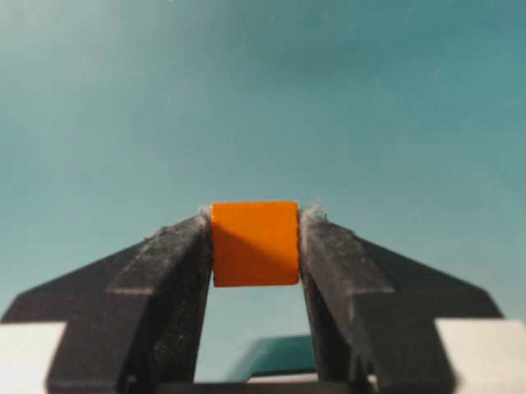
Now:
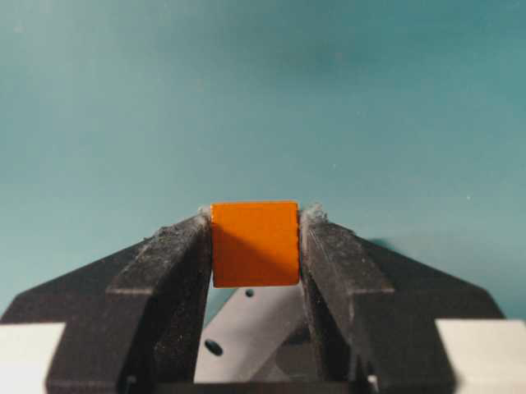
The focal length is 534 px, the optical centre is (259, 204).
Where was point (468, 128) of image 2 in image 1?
[470, 225]
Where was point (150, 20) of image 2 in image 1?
[148, 116]
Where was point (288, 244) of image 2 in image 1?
moved
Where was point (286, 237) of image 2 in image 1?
moved
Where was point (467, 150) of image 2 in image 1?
[470, 248]
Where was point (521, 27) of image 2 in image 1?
[522, 124]
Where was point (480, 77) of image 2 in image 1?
[482, 174]
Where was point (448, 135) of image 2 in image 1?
[450, 232]
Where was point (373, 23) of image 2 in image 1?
[373, 119]
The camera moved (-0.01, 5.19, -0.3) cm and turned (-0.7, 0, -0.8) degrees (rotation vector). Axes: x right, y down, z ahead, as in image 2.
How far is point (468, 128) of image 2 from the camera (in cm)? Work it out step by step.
Match in image 1: (470, 225)
Lens distortion: small
Without the rotation = (470, 225) rotated by (0.7, 0, 0.8) degrees = (470, 221)
Disparity in y = 221 - 128 = 93 px
Pixels from centre = 221 - 204 = 17 px
Depth = (focal length · move down - pixels from centre · move ahead) / disparity = (534 · 5.19 - 17 · (-0.3)) / 93 = (2771.46 - (-5.1)) / 93 = 2776.56 / 93 = 29.9 cm
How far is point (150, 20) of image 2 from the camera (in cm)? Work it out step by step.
Match in image 1: (148, 116)
Lens distortion: small
Without the rotation = (148, 116) rotated by (0.7, 0, 0.8) degrees = (149, 108)
Disparity in y = 108 - 20 = 88 px
Pixels from centre = 108 - 204 = -96 px
Depth = (focal length · move down - pixels from centre · move ahead) / disparity = (534 · 5.19 - (-96) · (-0.3)) / 88 = (2771.46 - 28.8) / 88 = 2742.66 / 88 = 31.2 cm
